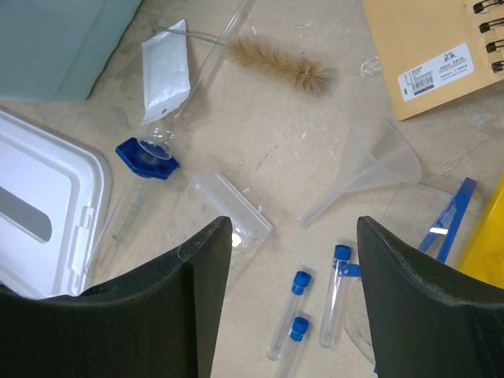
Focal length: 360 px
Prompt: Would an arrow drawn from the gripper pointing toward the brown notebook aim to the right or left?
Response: Right.

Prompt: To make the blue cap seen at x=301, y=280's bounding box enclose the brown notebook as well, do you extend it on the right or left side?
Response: Right.

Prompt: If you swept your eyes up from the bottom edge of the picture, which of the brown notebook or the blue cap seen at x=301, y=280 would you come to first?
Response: The blue cap.

